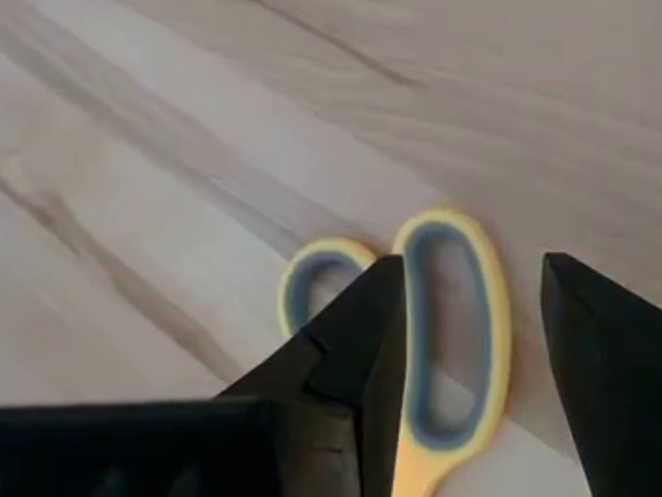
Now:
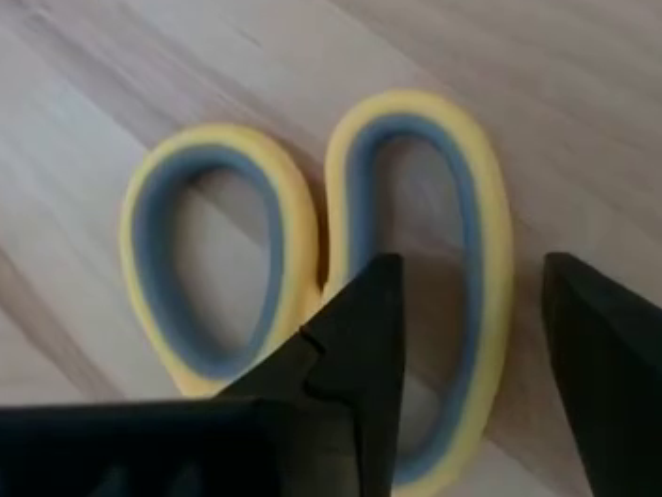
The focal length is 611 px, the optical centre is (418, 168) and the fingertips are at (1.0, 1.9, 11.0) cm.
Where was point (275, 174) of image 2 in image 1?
[363, 265]
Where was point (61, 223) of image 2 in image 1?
[238, 307]
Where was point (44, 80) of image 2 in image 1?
[220, 222]
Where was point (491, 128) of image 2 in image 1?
[490, 226]
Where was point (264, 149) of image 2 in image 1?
[356, 250]
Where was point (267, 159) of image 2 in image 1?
[359, 255]
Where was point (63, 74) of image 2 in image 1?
[232, 218]
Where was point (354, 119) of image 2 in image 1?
[407, 227]
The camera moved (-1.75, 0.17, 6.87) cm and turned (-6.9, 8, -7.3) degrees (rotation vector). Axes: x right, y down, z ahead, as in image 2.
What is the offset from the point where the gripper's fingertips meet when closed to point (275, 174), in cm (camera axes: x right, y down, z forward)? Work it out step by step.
In image 1: (363, 265)
Lens distortion: small
With the camera's turn undone = (363, 265) rotated by (6.9, -8, 7.3) degrees = (269, 179)
Parallax in x = 269 - 275 = -6 px, too small to triangulate
Estimated depth: about 10.4 cm
Right of the camera = (x - centre x) * depth / focal length = (275 - 418) * 10.4 / 611 = -2.4 cm
Down from the camera = (y - centre y) * depth / focal length = (174 - 168) * 10.4 / 611 = 0.1 cm
From the fingertips = (right, down, depth) - fingertips = (-2.4, 0.1, 10.4) - (1.0, 1.9, 11.0) = (-3.4, -1.8, -0.6) cm
Is that point where the fingertips would close? no
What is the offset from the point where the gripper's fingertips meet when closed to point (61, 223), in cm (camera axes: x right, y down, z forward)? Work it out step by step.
In image 1: (238, 307)
Lens distortion: small
With the camera's turn undone = (238, 307) rotated by (6.9, -8, 7.3) degrees = (133, 207)
Parallax in x = 133 - 61 = 72 px
Pixels from centre = 133 - 418 = -285 px
Depth = (focal length * move right - pixels from centre * move ahead) / parallax = (611 * (-1.75) - (-285) * 6.87) / 72 = (-1069.25 - (-1957.95)) / 72 = 888.7 / 72 = 12.3 cm
Right of the camera = (x - centre x) * depth / focal length = (61 - 418) * 12.3 / 611 = -7.2 cm
Down from the camera = (y - centre y) * depth / focal length = (223 - 168) * 12.3 / 611 = 1.1 cm
From the fingertips = (right, down, depth) - fingertips = (-7.2, 1.1, 12.3) - (1.0, 1.9, 11.0) = (-8.2, -0.8, 1.3) cm
Is that point where the fingertips would close? no
